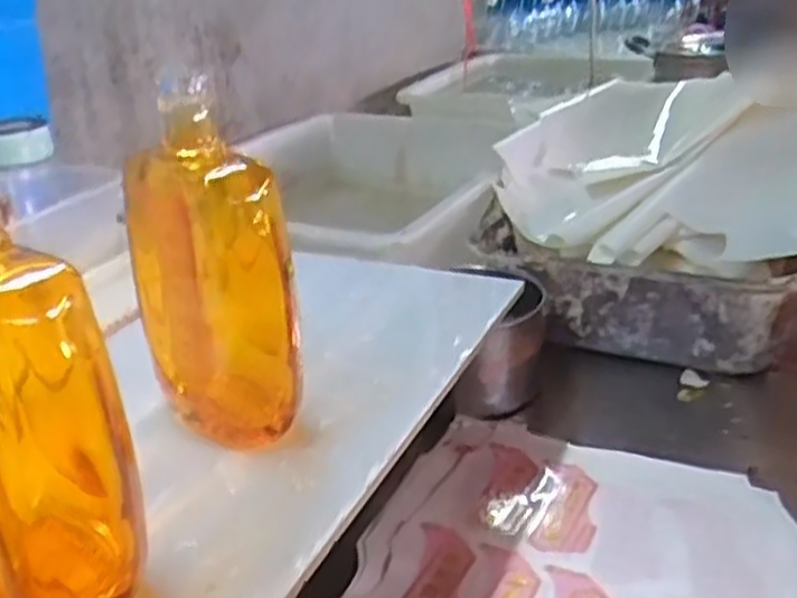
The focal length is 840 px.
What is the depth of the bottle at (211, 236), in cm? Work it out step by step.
Edges: (182, 70), (241, 449)
True size ≈ 20.3 cm
Size in the image = √((241 − 182)² + (449 − 70)²) = 384 px
Depth = focal length × true size / size in the image = 840 × 20.3 / 384 = 44.4 cm
